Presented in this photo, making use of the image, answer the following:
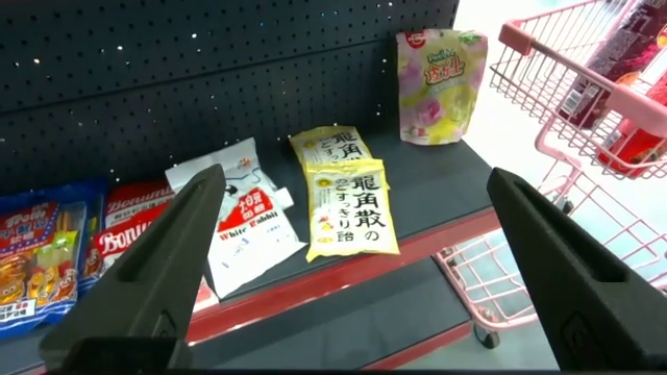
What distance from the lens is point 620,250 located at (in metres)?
1.161

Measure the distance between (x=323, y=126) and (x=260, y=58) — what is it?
18.4 cm

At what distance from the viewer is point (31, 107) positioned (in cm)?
46.7

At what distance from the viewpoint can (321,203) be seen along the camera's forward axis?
1.734 ft

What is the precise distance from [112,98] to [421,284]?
774 mm

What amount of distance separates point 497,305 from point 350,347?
16.79 inches

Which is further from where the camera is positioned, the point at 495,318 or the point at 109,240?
the point at 495,318

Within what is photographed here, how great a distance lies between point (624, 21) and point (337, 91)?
426mm

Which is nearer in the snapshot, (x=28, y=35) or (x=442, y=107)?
(x=28, y=35)

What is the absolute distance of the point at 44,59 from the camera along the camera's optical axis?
436 millimetres

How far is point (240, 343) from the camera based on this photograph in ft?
2.580

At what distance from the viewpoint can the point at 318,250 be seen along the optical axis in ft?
1.572

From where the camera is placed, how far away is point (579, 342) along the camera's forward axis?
0.268ft

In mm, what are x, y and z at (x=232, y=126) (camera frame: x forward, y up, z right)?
(601, 121, -179)

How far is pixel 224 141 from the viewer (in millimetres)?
616

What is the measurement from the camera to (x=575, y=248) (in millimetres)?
93

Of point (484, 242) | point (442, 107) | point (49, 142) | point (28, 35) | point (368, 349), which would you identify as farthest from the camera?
point (484, 242)

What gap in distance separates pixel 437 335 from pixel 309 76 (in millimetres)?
656

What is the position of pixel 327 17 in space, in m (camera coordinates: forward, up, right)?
(0.538, 0.283, -0.011)

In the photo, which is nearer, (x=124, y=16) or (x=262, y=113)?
(x=124, y=16)

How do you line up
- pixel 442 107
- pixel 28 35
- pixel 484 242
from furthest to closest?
pixel 484 242 > pixel 442 107 > pixel 28 35

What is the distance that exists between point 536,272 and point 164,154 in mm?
610

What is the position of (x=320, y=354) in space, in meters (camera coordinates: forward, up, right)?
(0.776, -0.363, -0.032)
